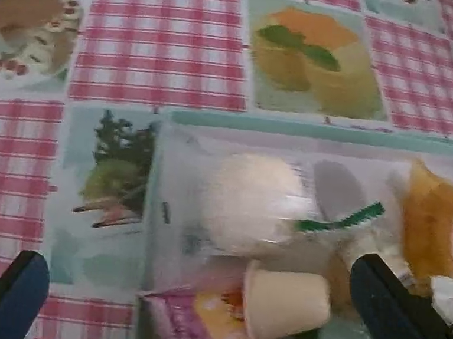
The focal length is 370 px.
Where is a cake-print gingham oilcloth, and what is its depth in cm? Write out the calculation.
Pixel: (159, 42)
Opposite edges: (83, 37), (241, 48)
Size in the image = √((241 - 83)² + (48 - 37)²) = 158 px
Physical size ≈ 12.3 cm
Depth = focal length · physical size / size in the image = 370 · 12.3 / 158 = 28.8 cm
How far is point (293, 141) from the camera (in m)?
0.228
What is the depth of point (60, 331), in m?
0.177
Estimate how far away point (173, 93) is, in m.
0.250
